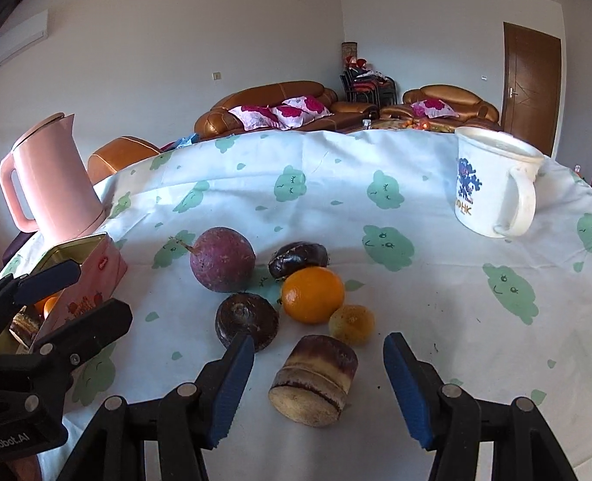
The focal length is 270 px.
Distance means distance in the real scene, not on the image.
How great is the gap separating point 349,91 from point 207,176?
12.938 ft

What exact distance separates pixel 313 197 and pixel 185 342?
8.69 inches

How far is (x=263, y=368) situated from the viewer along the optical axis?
0.146 metres

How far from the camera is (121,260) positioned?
9.85 inches

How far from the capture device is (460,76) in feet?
8.984

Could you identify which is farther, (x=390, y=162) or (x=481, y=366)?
(x=390, y=162)

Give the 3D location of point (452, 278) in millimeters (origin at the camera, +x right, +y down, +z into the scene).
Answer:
(123, 28, 182)

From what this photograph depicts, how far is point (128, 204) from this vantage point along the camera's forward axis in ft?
1.341

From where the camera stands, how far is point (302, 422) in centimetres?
11.0

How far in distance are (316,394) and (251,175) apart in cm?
32.0

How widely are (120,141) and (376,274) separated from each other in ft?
5.270

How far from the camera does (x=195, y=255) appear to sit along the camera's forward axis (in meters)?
0.184

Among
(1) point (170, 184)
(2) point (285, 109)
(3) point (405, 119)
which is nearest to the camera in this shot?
(1) point (170, 184)

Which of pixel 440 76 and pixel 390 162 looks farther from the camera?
pixel 440 76

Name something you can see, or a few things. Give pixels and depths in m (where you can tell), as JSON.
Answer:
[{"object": "dark round fruit", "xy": [246, 321], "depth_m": 0.152}, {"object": "small yellow fruit", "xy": [352, 324], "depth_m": 0.142}, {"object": "white mug", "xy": [494, 187], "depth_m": 0.190}, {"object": "pink kettle", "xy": [49, 187]}, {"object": "brown cane stub", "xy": [314, 380], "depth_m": 0.105}, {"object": "purple round fruit", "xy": [221, 259], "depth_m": 0.180}]

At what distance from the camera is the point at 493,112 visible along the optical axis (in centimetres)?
241.3

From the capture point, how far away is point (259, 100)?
8.582 feet

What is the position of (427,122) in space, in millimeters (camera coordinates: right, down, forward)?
(1019, -973, 1792)
